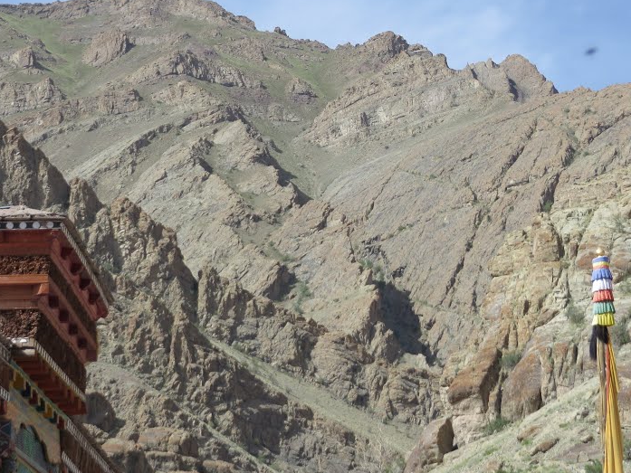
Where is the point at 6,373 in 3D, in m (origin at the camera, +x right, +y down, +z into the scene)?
(-3.53, 1.56, 16.37)

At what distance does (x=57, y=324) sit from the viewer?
19.3 m

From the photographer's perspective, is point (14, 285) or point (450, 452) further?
point (450, 452)

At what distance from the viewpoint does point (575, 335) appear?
6078 cm

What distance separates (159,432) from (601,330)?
180 ft

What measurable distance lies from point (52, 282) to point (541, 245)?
51637mm

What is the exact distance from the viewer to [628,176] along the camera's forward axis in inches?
2748

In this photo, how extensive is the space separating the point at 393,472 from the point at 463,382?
12343 mm

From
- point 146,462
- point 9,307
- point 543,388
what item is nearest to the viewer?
point 9,307

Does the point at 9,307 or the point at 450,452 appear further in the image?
the point at 450,452

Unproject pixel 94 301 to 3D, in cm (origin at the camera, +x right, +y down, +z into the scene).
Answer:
(-330, 97, 2138)

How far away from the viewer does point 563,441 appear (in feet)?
178

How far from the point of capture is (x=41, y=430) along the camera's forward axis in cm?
1823

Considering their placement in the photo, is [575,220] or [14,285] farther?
[575,220]

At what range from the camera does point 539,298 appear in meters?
65.4

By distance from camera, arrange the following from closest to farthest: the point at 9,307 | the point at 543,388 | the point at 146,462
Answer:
the point at 9,307, the point at 543,388, the point at 146,462

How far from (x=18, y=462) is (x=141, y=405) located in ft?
206

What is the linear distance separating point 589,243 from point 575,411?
11566 mm

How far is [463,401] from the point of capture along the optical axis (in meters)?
63.3

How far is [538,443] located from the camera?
2163 inches

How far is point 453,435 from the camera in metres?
63.4

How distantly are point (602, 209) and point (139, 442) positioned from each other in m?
26.4

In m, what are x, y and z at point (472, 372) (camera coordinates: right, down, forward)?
(7.08, 6.14, 64.19)
